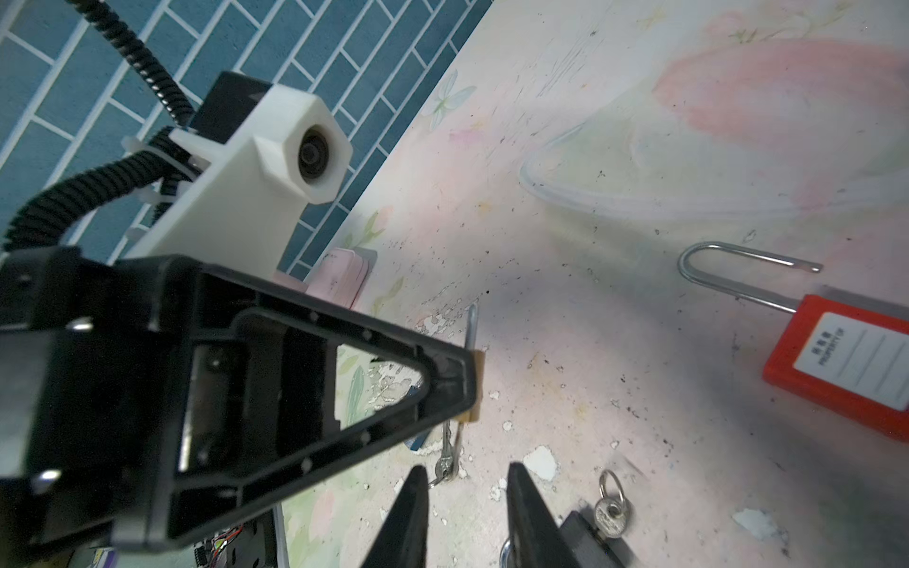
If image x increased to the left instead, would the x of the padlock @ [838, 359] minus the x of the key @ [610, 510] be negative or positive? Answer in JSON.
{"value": "negative"}
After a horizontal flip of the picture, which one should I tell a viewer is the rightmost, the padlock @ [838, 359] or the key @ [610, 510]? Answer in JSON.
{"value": "the key"}
